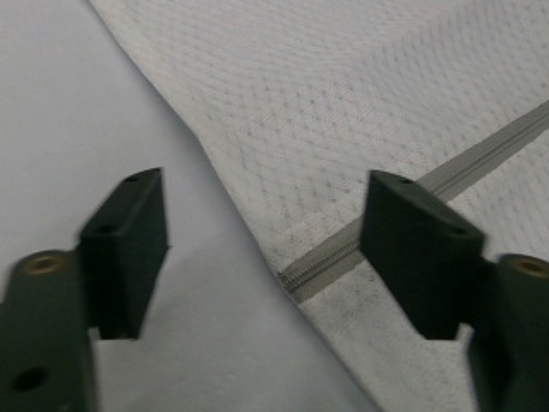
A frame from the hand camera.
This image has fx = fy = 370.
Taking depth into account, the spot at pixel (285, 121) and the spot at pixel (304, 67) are 1.4 inches apart.
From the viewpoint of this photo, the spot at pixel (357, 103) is 6.8 inches away.
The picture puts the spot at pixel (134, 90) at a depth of 6.5 inches.
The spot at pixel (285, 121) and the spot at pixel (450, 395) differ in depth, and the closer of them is the spot at pixel (450, 395).
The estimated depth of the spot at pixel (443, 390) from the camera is 4.7 inches.
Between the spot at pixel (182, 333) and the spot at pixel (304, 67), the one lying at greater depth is the spot at pixel (304, 67).
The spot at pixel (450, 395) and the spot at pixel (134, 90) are 6.6 inches apart.
